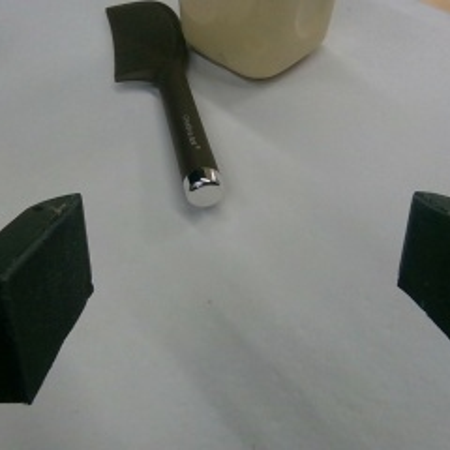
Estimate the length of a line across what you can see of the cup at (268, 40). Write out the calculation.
Physical size ~ 9.2 cm
Edges: (186, 40), (323, 40)
Size in pixels = 323 - 186 = 137 px
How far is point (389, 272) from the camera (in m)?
0.184
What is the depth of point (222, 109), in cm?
25.1
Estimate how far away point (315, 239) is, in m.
0.195
